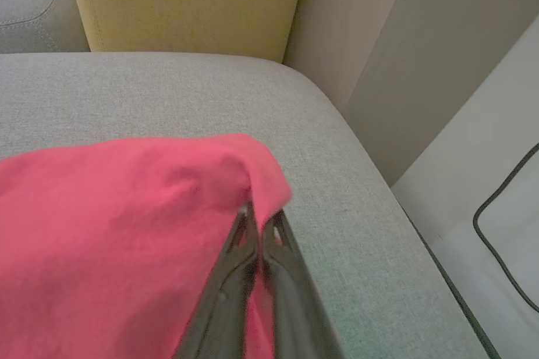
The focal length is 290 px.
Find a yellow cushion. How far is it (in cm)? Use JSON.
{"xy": [183, 3], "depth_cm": 36.4}
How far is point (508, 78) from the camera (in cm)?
39.6
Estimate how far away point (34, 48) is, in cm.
40.2
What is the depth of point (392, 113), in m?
0.43
